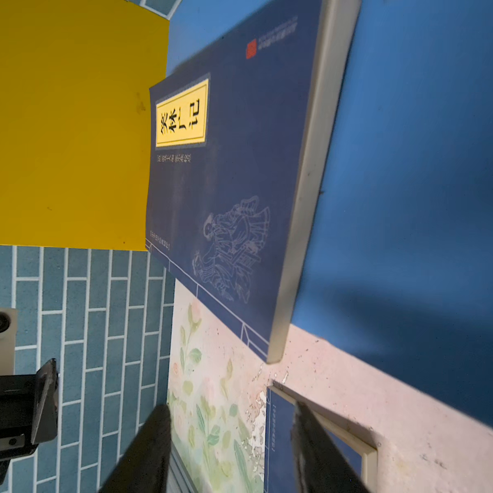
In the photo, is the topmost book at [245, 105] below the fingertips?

No.

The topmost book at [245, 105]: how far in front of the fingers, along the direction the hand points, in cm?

8.4 centimeters.

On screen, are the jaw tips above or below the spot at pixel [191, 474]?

Above.

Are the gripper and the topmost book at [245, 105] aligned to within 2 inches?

No.

